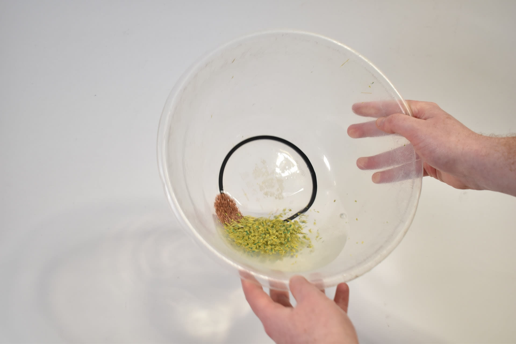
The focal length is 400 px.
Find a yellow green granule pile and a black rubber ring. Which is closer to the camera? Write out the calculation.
Yellow green granule pile: at (268, 235), depth ≈ 51.7 cm
Black rubber ring: at (291, 146), depth ≈ 63.5 cm
Compare the depths: 51.7 < 63.5
Closer: yellow green granule pile
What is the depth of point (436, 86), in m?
0.657
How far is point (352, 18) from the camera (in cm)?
66.2
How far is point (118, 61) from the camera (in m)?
0.620
